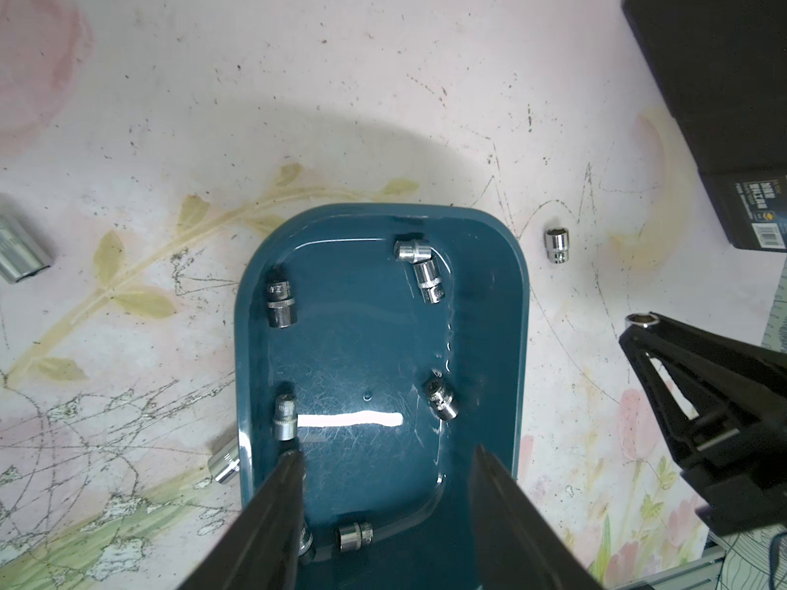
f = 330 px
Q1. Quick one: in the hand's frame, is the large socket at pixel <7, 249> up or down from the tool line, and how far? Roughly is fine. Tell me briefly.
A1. Go 4 centimetres up.

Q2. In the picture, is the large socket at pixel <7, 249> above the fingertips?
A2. Yes.

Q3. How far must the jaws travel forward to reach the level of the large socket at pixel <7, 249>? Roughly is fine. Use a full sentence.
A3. Along the tool axis, the large socket at pixel <7, 249> sits beyond the tool tip by 8 centimetres.

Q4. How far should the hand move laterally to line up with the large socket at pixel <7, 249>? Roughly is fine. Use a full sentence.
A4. Seen from the wrist camera, the large socket at pixel <7, 249> is offset from the fingertips by 17 centimetres to the left.

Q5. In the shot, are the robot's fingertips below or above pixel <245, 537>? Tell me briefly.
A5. In the shot, the robot's fingertips are above pixel <245, 537>.

